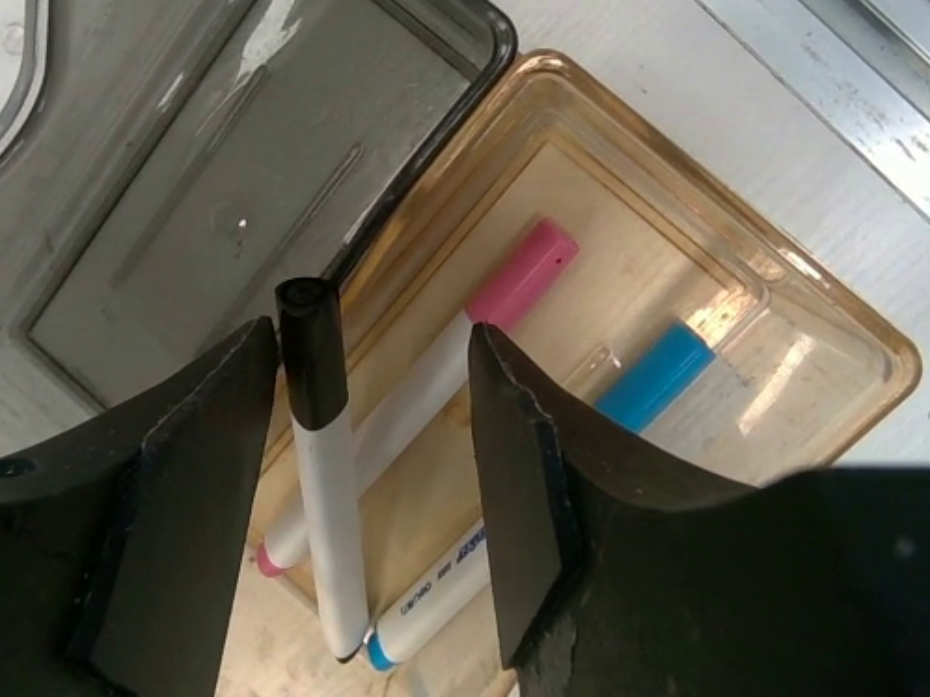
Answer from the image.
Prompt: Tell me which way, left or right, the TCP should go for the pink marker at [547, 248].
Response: Should be right.

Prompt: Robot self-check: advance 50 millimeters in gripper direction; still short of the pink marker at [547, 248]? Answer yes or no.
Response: no

